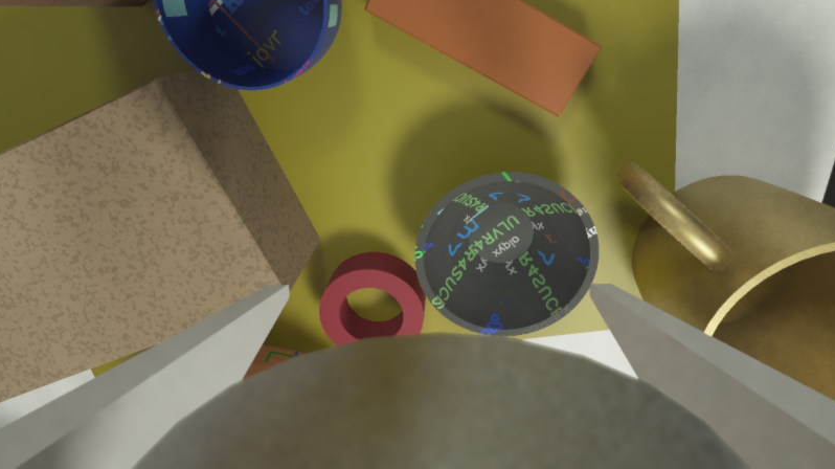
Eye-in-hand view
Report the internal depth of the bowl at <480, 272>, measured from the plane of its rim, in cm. 3cm
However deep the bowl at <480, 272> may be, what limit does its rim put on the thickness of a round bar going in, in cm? 7cm
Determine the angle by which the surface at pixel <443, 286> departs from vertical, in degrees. 32°
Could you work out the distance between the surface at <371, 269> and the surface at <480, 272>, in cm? 5cm
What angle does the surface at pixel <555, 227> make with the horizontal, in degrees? 51°
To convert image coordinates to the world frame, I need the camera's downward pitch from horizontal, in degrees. 65°
